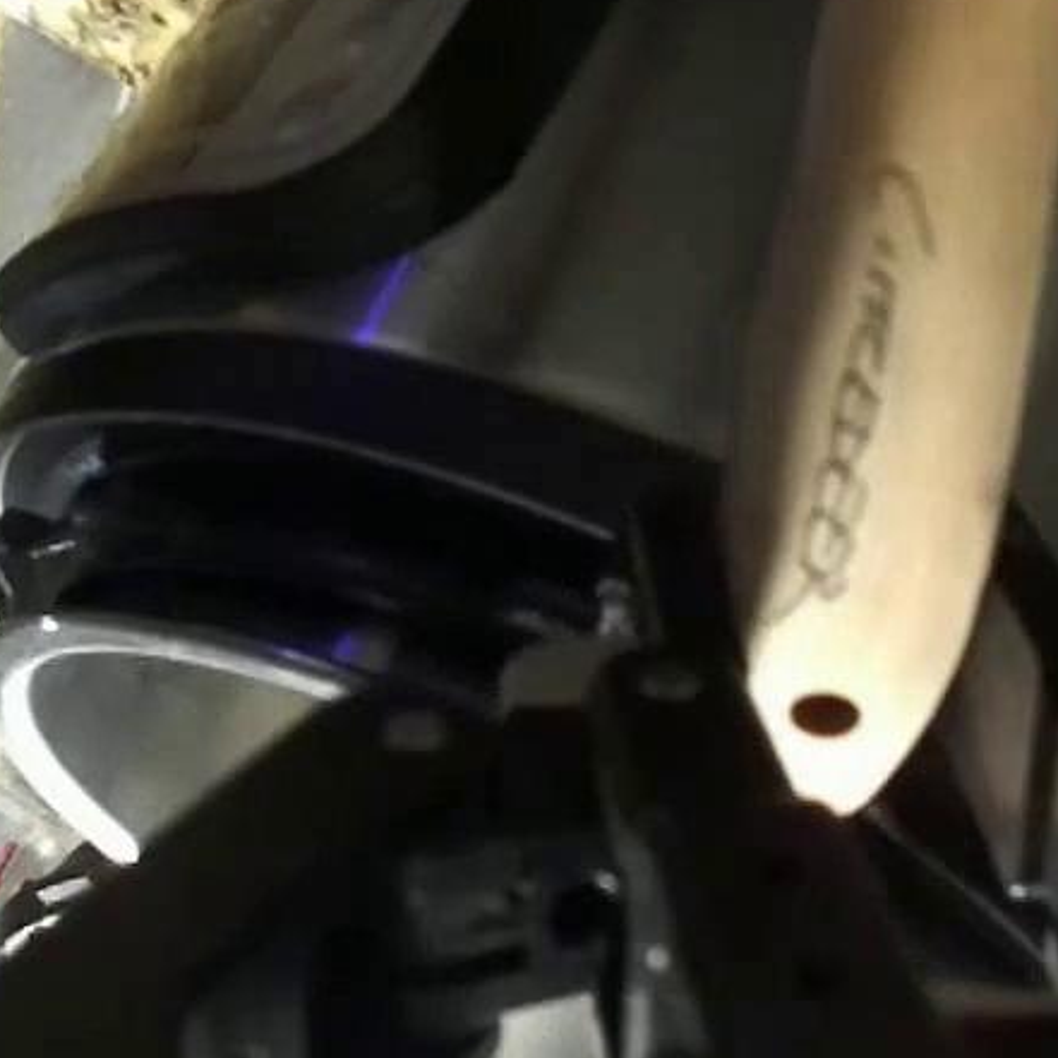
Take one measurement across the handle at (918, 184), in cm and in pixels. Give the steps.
Real span ≈ 2.2 cm
Edges: (793, 163), (1054, 207)
Apparent span = √((1054 − 793)² + (207 − 163)²) = 265 px
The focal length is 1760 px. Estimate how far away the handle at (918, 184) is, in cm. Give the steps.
Distance from the camera = focal length × real span ÷ apparent span = 1760 × 2.2 ÷ 265 = 14.6 cm
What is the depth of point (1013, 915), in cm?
22.3
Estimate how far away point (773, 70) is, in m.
0.244
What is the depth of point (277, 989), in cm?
9.8
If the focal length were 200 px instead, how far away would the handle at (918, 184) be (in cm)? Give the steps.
Distance from the camera = focal length × real span ÷ apparent span = 200 × 2.2 ÷ 265 = 1.7 cm
